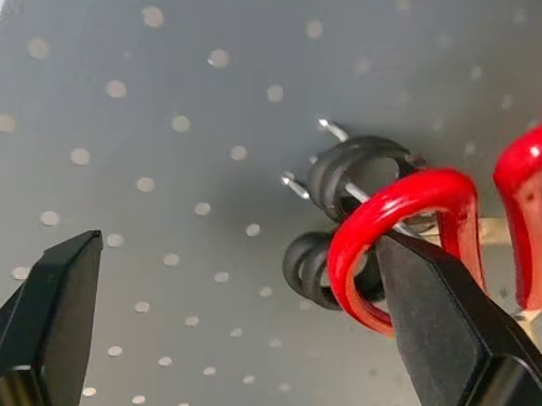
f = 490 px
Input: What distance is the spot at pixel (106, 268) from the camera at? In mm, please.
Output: Roughly 181 millimeters from the viewpoint.
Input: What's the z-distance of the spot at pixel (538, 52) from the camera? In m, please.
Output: I'd estimate 0.220 meters.
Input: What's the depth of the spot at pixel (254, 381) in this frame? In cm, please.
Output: About 24.3 centimeters.
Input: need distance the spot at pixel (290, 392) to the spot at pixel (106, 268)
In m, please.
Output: It comes to 0.132 meters.
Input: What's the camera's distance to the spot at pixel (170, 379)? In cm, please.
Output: Close to 21.9 centimeters.
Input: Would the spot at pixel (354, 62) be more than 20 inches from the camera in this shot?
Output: no
